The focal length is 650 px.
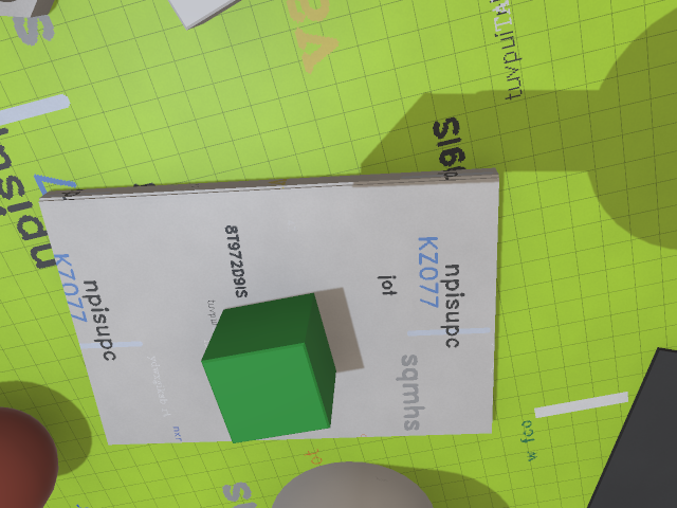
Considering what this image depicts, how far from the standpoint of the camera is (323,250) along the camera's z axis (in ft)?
0.833

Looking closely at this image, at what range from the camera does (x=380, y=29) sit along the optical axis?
227mm

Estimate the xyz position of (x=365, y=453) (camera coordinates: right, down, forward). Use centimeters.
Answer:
(1.3, 9.5, 30.8)

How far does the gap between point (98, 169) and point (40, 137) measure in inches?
0.95

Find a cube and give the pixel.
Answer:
(272,368)

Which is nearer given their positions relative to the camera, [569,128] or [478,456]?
[569,128]

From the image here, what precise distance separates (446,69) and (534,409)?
15.8 centimetres

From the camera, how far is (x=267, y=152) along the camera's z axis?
24.8cm

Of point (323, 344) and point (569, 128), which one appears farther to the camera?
point (323, 344)

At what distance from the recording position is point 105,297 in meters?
0.269

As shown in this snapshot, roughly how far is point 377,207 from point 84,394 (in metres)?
0.166

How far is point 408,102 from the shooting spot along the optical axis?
23.7cm

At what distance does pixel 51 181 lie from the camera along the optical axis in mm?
258

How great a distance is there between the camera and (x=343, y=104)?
239 mm

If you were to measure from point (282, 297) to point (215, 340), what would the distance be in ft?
0.111

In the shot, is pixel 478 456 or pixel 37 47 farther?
pixel 478 456

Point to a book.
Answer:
(278,241)

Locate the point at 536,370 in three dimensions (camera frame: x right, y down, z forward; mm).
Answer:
(88, 52, 283)

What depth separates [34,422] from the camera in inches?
11.46
